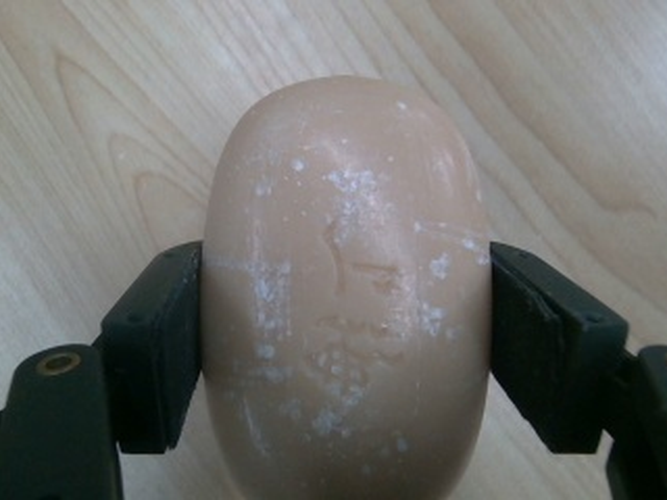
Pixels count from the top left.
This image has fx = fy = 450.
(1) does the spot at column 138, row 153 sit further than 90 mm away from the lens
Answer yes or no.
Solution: yes
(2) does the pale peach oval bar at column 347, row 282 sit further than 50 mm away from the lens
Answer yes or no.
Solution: yes
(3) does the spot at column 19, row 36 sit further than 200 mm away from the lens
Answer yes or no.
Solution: no
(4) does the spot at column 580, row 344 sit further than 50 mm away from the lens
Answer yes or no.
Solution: yes
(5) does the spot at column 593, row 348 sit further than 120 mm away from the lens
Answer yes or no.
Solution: no
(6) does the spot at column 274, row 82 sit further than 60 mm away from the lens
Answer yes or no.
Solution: yes
